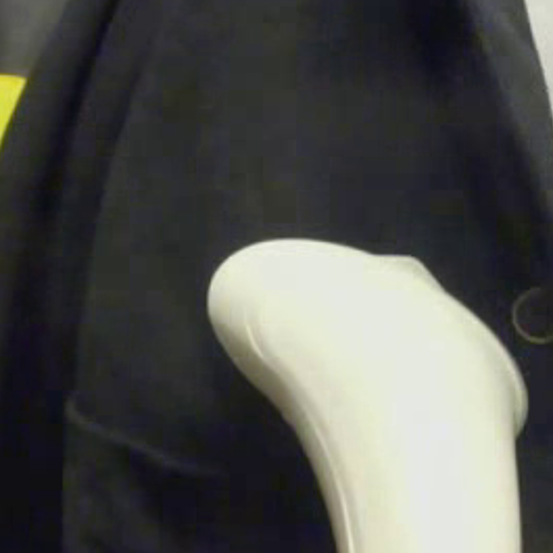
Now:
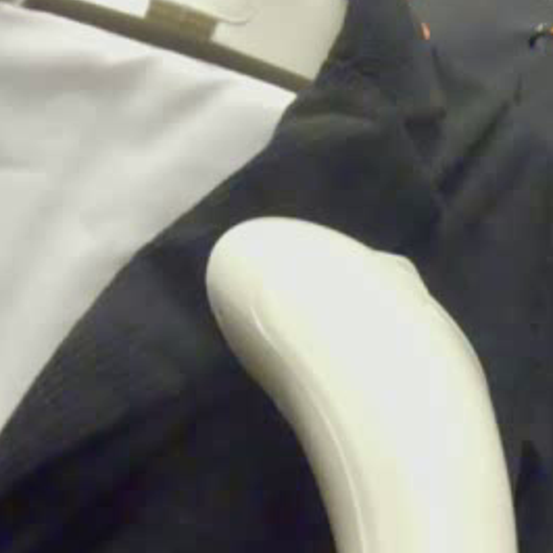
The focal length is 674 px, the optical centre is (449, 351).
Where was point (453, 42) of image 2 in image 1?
out of view
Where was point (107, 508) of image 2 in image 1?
out of view
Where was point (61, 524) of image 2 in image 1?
out of view
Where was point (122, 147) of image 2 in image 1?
out of view
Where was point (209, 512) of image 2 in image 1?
out of view
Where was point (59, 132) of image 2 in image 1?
out of view
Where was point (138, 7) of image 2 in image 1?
out of view
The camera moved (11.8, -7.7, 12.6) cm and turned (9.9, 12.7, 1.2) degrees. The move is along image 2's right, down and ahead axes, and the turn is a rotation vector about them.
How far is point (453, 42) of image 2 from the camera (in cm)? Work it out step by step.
In image 1: out of view, so can't triangulate
Depth by eye ≈ 83.7 cm
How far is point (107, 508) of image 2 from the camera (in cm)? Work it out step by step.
In image 1: out of view, so can't triangulate
Depth by eye ≈ 16.1 cm
